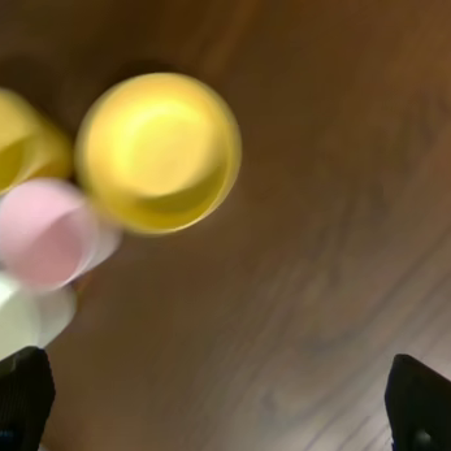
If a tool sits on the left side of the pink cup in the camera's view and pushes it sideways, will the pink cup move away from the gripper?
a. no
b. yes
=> a. no
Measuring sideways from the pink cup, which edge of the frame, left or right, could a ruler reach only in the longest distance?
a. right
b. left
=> a. right
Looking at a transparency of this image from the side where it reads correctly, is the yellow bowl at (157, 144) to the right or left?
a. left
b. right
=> a. left
